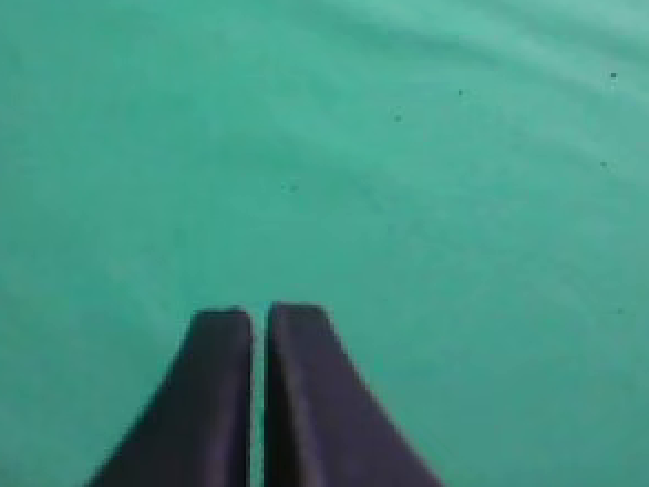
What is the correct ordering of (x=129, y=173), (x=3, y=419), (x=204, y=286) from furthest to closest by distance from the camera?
(x=129, y=173) > (x=204, y=286) > (x=3, y=419)

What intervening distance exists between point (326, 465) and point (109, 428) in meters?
0.196

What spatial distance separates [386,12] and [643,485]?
6.95 inches

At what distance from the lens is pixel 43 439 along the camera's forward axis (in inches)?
10.63

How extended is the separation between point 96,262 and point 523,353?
0.118m

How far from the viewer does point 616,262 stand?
0.320 metres

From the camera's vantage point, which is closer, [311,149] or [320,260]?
[320,260]

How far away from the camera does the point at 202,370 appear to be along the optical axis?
101mm

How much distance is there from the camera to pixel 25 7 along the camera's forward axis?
0.362m

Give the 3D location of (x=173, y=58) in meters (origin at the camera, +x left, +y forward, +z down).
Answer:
(0.050, 0.354, -0.061)

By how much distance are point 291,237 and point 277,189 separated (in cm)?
1.8

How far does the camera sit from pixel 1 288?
0.294 metres

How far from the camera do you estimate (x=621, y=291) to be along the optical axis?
31.3cm

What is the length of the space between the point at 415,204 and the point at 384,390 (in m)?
0.063

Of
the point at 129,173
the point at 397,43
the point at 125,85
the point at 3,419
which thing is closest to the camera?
the point at 3,419

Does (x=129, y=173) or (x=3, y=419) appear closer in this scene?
(x=3, y=419)

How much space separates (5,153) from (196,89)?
0.209ft

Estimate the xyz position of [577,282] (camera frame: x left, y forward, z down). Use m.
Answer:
(-0.070, 0.314, 0.010)

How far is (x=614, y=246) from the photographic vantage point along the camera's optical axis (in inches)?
12.71

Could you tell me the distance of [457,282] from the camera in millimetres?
310

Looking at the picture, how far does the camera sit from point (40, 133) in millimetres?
329

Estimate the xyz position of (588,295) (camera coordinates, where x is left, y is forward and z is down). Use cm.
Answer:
(-7.2, 31.1, 1.4)
